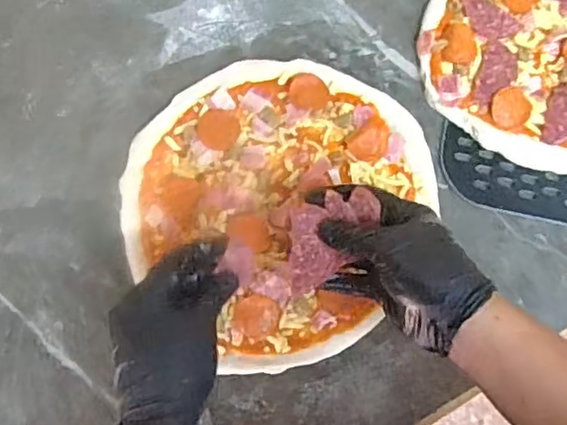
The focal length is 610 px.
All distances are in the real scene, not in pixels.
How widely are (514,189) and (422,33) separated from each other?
0.564 feet

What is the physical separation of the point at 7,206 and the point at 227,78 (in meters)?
0.239

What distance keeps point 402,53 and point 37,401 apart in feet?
1.516

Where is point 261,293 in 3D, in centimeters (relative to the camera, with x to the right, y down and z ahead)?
(-1.9, 7.1, 53.3)

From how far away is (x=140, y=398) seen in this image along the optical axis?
0.400 m

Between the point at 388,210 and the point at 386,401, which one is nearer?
the point at 388,210

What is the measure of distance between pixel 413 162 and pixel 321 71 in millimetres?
121

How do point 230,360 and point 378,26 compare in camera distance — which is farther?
point 378,26

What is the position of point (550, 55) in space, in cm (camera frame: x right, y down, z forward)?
(25.2, -14.9, 57.7)

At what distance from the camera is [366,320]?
533 millimetres

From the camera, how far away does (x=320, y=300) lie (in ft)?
1.759

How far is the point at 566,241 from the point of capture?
0.553m

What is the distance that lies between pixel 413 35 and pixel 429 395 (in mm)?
337

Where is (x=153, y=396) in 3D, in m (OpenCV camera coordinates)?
(-0.085, 0.121, 0.399)

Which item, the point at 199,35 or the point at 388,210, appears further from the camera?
the point at 199,35

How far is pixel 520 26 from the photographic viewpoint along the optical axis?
1.907 feet

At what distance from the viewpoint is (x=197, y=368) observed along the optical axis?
417 millimetres

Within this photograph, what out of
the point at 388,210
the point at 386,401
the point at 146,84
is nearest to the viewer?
the point at 388,210

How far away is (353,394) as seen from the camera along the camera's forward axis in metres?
0.534

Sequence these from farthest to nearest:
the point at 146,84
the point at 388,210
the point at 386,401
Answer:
the point at 146,84 > the point at 386,401 > the point at 388,210

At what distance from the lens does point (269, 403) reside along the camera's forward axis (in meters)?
0.531

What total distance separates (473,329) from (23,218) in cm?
40.9

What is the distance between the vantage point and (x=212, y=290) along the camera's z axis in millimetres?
451
